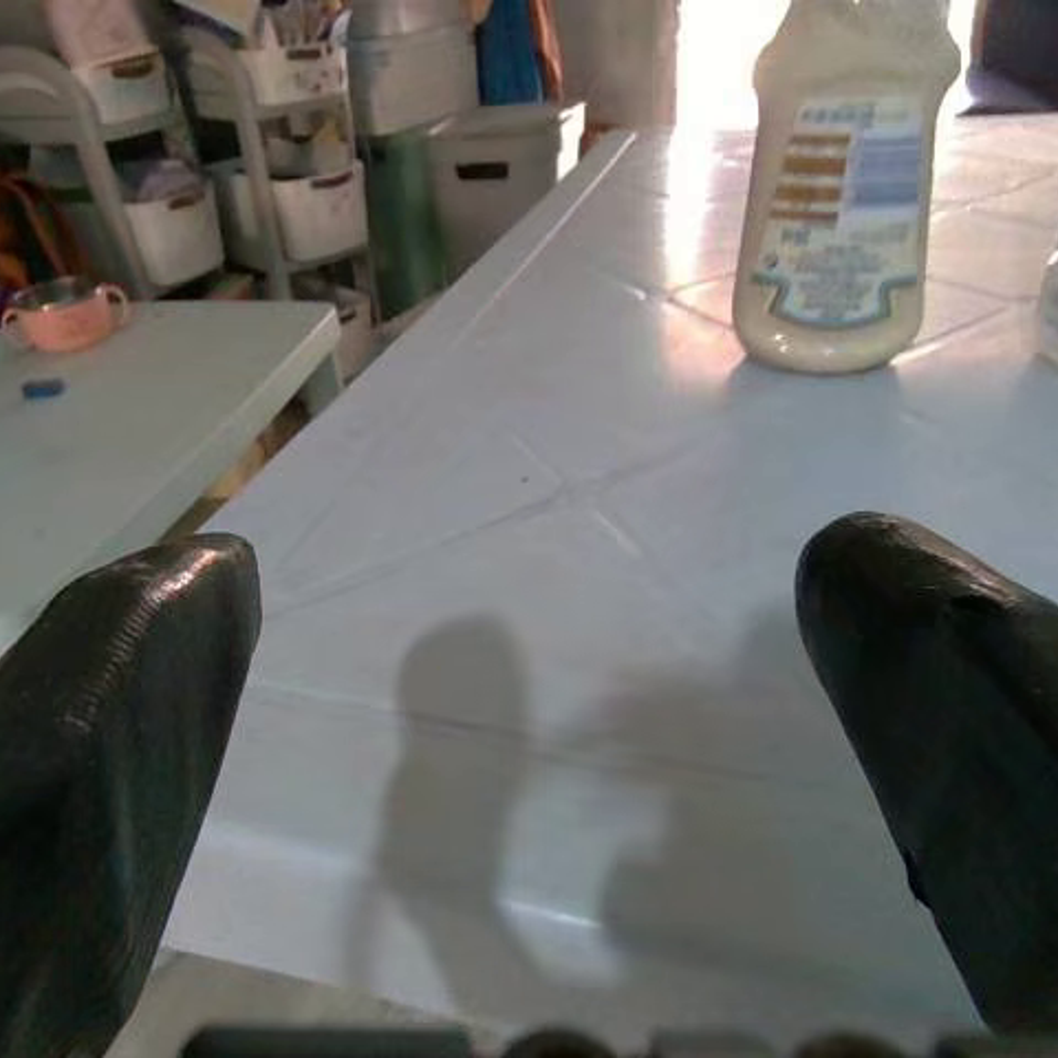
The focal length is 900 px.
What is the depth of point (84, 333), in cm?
113.0
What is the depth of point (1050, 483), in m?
0.240
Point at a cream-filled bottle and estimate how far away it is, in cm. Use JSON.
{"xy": [845, 186], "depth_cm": 26.9}
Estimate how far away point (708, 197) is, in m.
0.540
